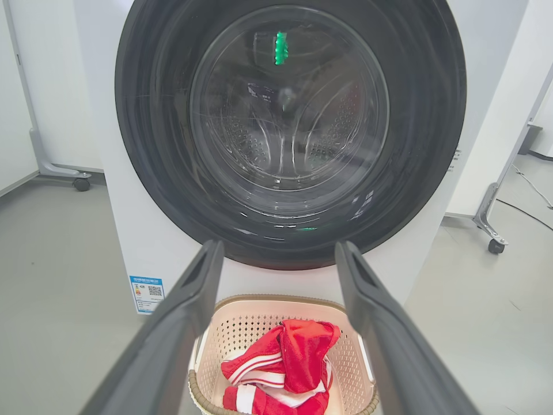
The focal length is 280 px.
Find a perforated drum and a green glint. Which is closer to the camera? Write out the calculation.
Perforated drum: at (289, 132), depth: about 44.3 cm
Green glint: at (280, 46), depth: about 37.7 cm
Depths: 37.7 < 44.3
Closer to the camera: green glint
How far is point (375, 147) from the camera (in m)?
0.43
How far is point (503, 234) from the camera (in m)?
1.21
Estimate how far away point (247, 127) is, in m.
0.44
